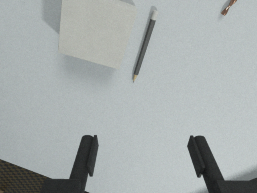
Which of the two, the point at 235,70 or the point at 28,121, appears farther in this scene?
the point at 28,121

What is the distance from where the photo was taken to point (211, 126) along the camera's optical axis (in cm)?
46.6

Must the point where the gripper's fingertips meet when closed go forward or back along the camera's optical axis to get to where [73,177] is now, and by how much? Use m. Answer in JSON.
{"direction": "back", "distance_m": 0.032}

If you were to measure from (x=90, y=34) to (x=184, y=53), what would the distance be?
190 mm

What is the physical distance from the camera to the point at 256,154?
1.779 ft

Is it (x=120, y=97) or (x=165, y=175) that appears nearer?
(x=120, y=97)

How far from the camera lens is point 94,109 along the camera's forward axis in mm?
424

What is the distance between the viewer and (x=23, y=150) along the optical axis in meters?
0.521

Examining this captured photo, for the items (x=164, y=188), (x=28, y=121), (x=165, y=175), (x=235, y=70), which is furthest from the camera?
(x=164, y=188)

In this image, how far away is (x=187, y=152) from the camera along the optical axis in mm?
533

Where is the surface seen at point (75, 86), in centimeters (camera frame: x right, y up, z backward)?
(-12.1, 2.3, -38.4)

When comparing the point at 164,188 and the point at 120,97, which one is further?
the point at 164,188

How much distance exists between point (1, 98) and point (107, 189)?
0.508m

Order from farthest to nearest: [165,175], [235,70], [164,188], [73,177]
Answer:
[164,188] → [165,175] → [235,70] → [73,177]

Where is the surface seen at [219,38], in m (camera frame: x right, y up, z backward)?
(0.176, 0.112, -0.323)

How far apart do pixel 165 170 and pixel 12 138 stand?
50.1 centimetres

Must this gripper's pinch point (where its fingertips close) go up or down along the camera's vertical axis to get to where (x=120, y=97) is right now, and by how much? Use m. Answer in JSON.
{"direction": "up", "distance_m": 0.034}

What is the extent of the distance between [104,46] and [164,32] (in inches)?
4.82

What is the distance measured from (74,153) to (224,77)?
47.0 centimetres

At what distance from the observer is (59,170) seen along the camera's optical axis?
0.587 meters

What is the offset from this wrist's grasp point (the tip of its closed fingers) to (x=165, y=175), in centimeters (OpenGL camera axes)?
(12.5, -25.5, -47.6)

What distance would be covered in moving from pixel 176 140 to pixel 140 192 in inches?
13.32

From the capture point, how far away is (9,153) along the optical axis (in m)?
0.529

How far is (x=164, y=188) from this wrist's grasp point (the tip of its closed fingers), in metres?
0.640

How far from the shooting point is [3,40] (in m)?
0.321

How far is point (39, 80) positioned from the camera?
373 mm

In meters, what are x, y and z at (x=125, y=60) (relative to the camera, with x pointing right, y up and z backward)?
(-0.007, 0.075, -0.347)
